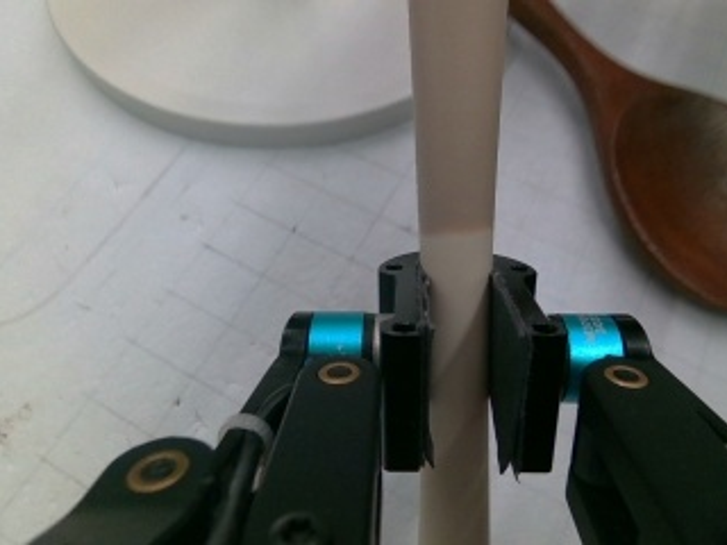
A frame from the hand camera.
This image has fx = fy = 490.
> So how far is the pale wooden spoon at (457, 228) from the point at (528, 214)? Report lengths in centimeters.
11.2 cm
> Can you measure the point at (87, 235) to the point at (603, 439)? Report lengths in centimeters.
17.9 cm
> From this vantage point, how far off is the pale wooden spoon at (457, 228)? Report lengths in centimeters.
7.6 cm
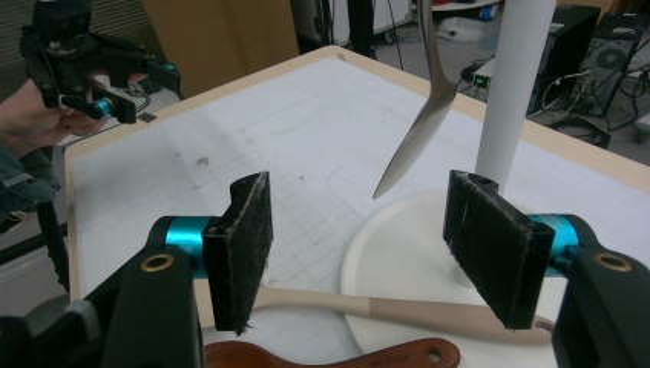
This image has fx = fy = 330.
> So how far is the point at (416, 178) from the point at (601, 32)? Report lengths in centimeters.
149.7 cm
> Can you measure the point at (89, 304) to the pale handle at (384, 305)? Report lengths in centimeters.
21.9 cm
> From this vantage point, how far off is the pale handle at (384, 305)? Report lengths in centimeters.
25.0 cm
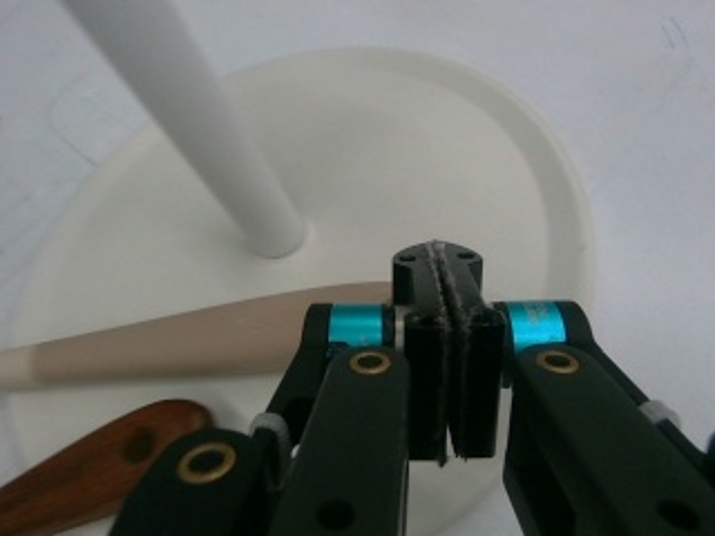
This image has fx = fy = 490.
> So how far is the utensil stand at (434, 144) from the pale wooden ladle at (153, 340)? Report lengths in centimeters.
11.7 cm
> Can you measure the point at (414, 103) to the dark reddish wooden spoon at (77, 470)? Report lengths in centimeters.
16.5 cm
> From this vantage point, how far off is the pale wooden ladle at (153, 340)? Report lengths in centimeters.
14.8 cm
